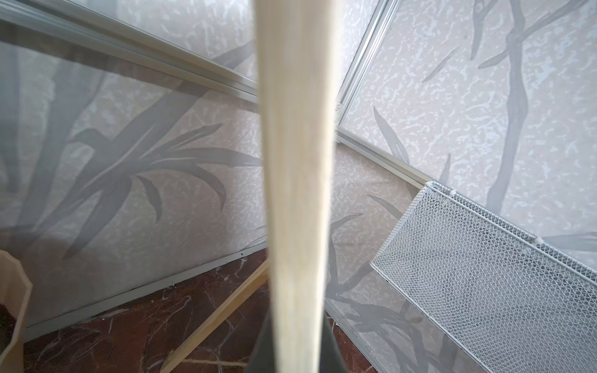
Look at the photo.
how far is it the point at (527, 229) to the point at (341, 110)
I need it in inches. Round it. 16 inches
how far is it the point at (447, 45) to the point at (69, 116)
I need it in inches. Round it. 24 inches
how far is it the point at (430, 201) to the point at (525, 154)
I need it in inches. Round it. 6 inches
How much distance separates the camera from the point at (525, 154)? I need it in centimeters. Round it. 36 centimeters
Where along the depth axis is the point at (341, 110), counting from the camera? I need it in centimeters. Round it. 54 centimeters
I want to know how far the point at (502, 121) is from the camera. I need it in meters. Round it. 0.37 meters
